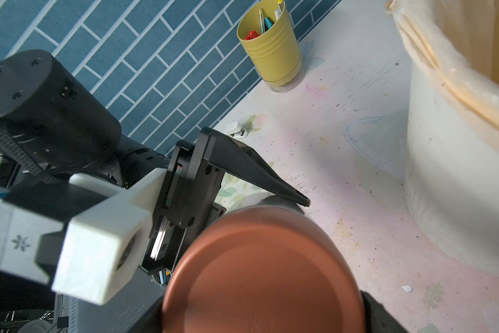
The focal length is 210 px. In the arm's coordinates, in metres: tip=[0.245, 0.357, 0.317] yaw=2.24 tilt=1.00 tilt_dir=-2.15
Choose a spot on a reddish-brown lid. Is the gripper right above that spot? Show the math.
Reddish-brown lid: at (262, 298)
Spot straight below the gripper: (259, 302)
Gap right in the picture: about 0.010 m
Gap up in the picture: about 0.001 m
Picture right, in the arm's axes = (cos(yaw), sin(yaw)) = (cos(2.24), sin(2.24)) = (-0.620, 0.784)
Picture up, in the arm's axes = (-sin(yaw), cos(yaw)) = (-0.784, -0.620)
Move = gap right * picture right + gap up * picture up = 0.010 * (-0.620, 0.784) + 0.001 * (-0.784, -0.620) = (-0.007, 0.007) m
Goal = tip + move = (0.245, 0.357) + (-0.007, 0.007) = (0.238, 0.364) m
Distance to move = sqrt((-0.007)^2 + 0.007^2) = 0.010 m
Lined up (within 0.02 m)? 0.010 < 0.02, so yes
